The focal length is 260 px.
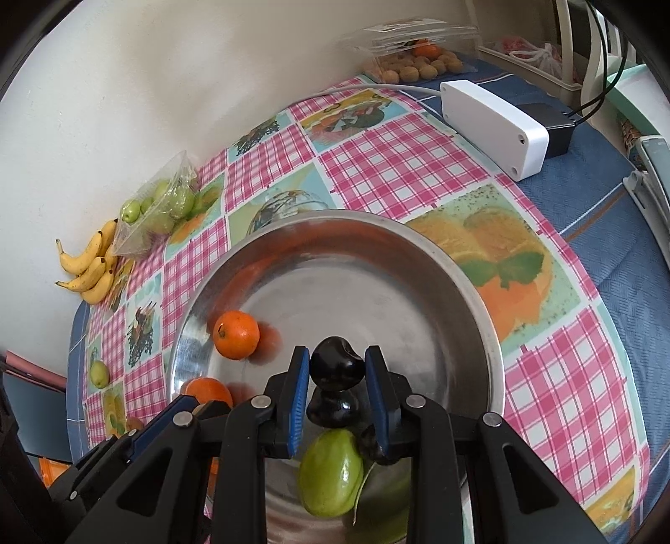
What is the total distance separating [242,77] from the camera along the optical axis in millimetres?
288

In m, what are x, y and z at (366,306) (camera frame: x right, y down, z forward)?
(0.022, 0.012, 0.168)

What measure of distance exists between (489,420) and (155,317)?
0.349 meters

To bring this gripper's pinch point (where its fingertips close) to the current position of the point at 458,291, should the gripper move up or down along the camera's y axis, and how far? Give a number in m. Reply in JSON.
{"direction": "up", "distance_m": 0.035}

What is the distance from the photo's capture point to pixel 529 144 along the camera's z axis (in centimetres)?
12.0

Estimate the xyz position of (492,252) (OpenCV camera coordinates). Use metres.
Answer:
(0.107, -0.024, 0.148)

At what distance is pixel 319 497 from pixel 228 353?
11.7 cm

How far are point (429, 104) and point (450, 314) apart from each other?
25.0 centimetres

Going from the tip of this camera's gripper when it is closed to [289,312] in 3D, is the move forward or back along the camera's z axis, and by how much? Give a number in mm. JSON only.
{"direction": "forward", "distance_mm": 62}

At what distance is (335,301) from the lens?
17.9 centimetres

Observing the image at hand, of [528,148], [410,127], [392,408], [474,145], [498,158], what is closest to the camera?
[392,408]

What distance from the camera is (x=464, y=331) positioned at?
11.8 cm

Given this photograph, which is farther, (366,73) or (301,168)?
(366,73)

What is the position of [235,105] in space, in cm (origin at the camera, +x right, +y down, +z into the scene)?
(-16.2, -30.1, 32.3)

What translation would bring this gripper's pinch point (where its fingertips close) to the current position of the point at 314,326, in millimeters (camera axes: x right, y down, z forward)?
(-14, -9, 50)

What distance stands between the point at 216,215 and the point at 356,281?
0.690 feet

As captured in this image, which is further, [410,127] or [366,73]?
[366,73]

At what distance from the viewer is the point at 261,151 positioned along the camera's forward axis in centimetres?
31.5

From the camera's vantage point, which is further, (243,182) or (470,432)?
(243,182)

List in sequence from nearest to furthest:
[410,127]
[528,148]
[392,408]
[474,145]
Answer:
[392,408]
[528,148]
[474,145]
[410,127]

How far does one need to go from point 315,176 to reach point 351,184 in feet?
0.146

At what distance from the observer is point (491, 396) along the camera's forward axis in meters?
0.093

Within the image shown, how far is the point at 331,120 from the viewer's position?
277 millimetres

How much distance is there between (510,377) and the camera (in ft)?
0.380

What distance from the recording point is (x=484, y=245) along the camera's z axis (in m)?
0.151

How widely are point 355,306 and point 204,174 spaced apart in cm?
37.2

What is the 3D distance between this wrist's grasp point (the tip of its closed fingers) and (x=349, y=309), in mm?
50
